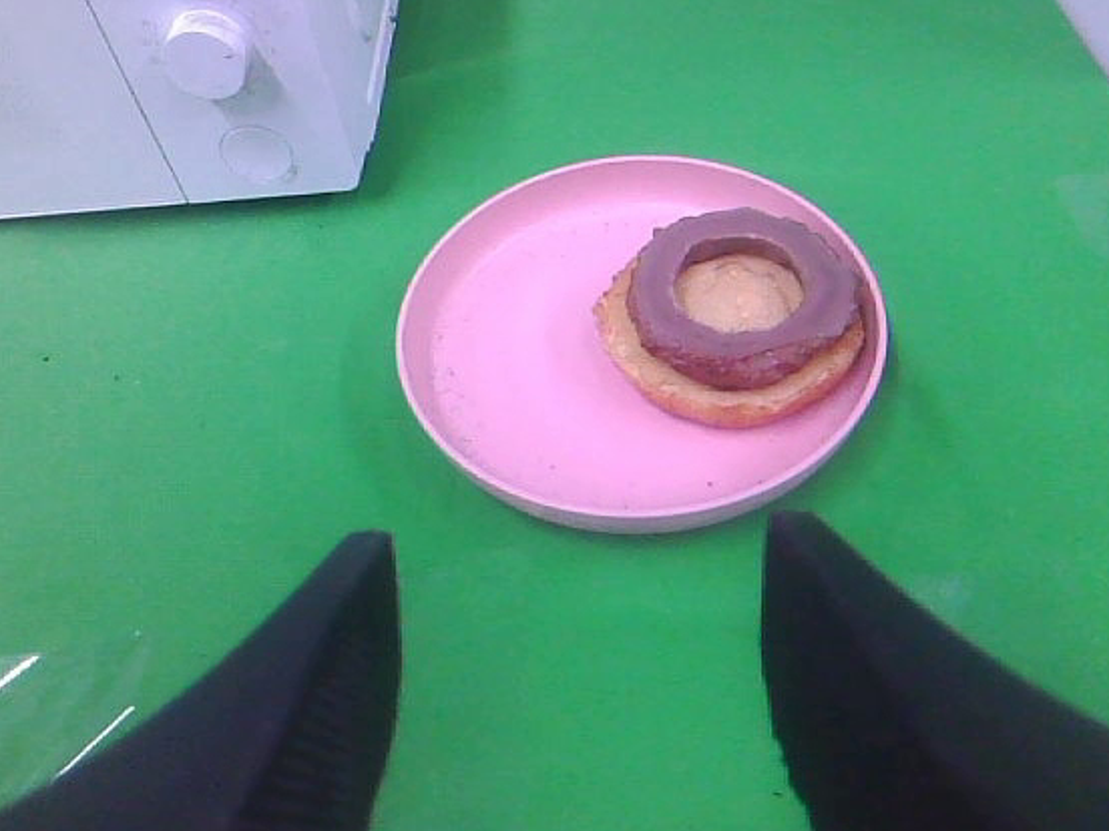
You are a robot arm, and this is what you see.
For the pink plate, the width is 21 centimeters.
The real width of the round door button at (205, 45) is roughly 4 centimeters.
